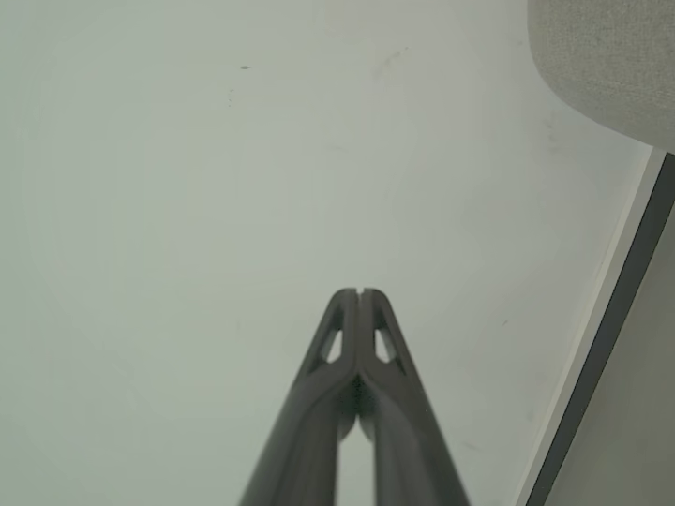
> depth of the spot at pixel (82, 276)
0.659 m
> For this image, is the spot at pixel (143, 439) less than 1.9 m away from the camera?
Yes
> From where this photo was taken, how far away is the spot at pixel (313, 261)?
0.654 m
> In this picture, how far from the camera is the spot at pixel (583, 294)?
0.682 m
